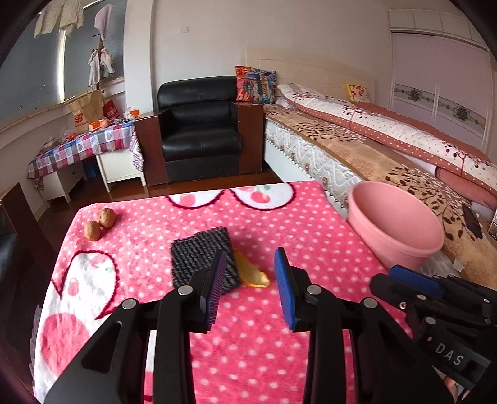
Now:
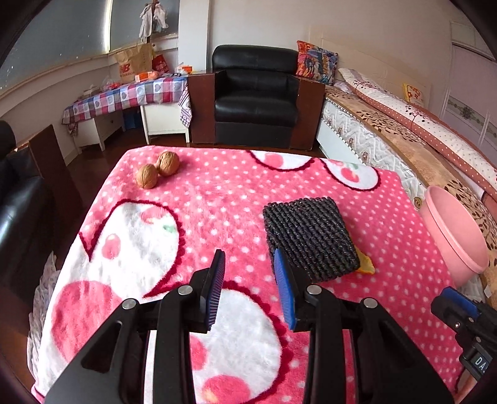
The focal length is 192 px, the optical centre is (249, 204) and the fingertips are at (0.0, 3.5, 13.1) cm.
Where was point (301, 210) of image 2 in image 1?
[198, 242]
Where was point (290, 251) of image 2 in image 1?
[185, 277]
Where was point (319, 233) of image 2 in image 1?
[209, 259]
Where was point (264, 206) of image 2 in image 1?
[170, 243]
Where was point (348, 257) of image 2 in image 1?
[227, 277]
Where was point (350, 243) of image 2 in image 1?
[231, 264]
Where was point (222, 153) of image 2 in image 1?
[146, 202]
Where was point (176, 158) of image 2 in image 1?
[112, 213]
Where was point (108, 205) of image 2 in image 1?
[68, 257]
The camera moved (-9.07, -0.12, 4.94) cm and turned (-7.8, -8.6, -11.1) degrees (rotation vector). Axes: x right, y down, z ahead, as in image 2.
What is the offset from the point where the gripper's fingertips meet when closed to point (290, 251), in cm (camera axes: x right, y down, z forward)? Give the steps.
In image 1: (185, 277)
Lens distortion: too large to triangulate
Estimated depth: about 16.5 cm
Right of the camera: about 3.7 cm
Down from the camera: about 4.2 cm
Offset = (right, down, depth) - fingertips = (3.7, 4.2, 16.5) - (0.0, 3.5, 13.1) = (3.7, 0.7, 3.4) cm
Between the fingers? no
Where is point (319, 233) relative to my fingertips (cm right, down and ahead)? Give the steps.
In image 1: (209, 259)
Lens distortion: too large to triangulate
Estimated depth: about 17.4 cm
Right of the camera: about 6.8 cm
Down from the camera: about 2.8 cm
Offset = (right, down, depth) - fingertips = (6.8, 2.8, 17.4) - (0.0, 3.5, 13.1) = (6.8, -0.7, 4.3) cm
Between the fingers? no
